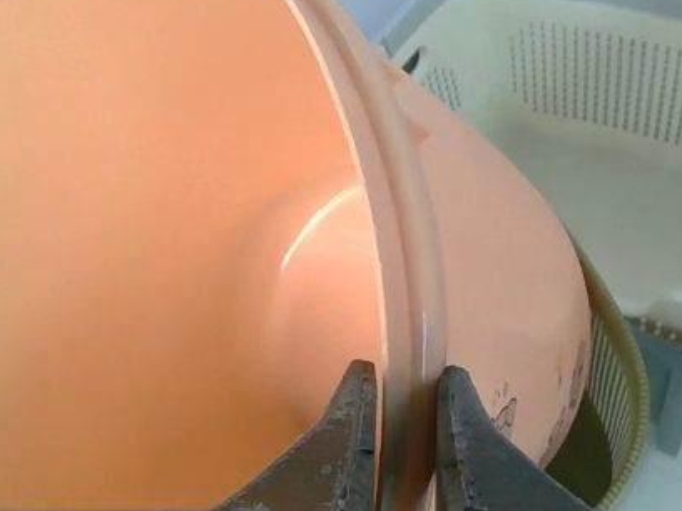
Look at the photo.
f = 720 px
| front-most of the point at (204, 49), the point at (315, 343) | The point at (204, 49). |
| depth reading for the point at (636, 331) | 44.5 cm. |
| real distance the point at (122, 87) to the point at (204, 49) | 3.6 cm. |
